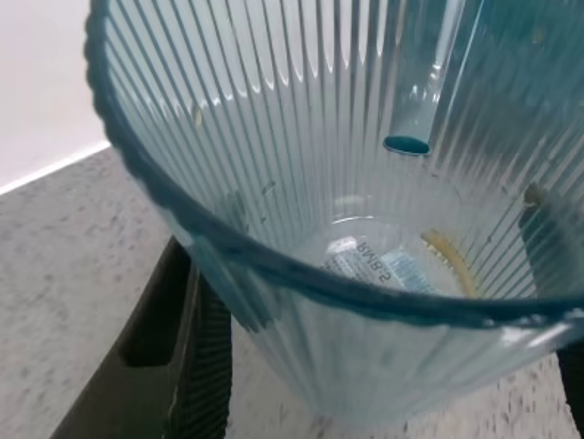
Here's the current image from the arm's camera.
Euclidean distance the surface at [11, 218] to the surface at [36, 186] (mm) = 25
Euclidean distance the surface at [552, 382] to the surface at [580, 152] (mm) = 163
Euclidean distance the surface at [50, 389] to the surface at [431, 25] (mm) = 246
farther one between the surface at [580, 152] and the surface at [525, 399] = surface at [525, 399]
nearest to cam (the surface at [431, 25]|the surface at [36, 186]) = surface at [431, 25]
